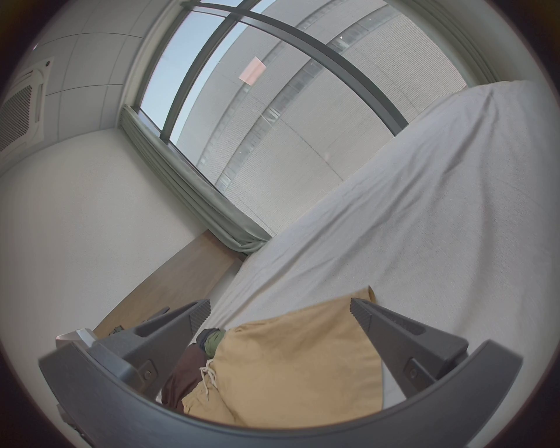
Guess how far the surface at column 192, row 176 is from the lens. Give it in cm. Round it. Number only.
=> 120
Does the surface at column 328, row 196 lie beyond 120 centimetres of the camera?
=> Nope.
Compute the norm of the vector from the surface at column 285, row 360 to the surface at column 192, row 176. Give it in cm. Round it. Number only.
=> 144
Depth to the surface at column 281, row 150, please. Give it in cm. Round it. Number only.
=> 106
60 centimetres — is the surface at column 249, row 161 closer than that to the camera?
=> Nope.
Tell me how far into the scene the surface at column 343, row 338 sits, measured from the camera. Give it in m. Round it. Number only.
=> 0.17
